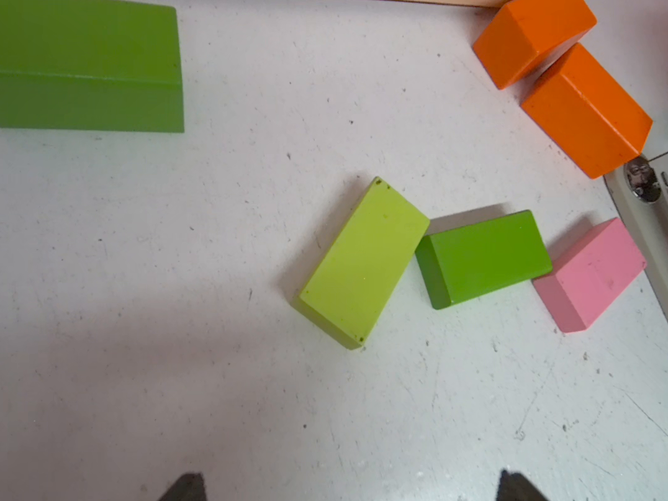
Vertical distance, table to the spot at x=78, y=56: 3cm
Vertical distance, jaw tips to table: 6cm
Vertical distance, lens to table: 16cm
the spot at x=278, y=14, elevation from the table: 0cm
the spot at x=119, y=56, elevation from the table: 3cm
